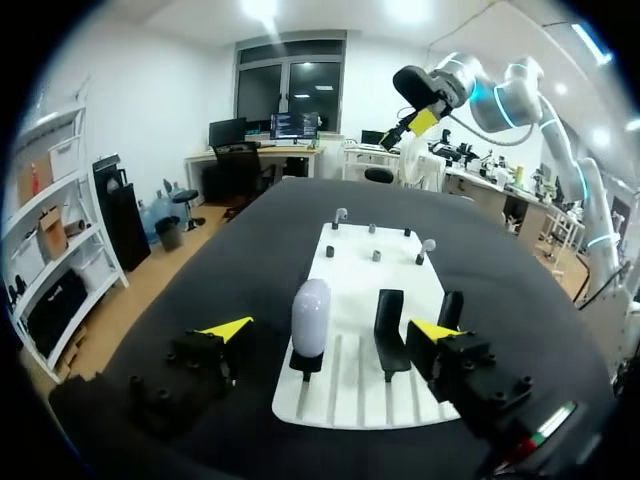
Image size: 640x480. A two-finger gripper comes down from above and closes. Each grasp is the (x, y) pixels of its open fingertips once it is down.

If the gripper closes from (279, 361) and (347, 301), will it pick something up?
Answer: Yes

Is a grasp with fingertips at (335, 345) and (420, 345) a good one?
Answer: No

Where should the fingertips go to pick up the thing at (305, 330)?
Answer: [[279, 326], [344, 333]]

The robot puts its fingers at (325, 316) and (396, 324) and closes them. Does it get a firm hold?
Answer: No

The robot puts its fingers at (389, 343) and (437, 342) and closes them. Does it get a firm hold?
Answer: No

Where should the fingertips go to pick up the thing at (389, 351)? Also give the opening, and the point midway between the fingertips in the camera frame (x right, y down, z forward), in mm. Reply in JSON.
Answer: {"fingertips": [[358, 341], [410, 343]], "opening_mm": 42, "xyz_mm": [44, 77, 148]}

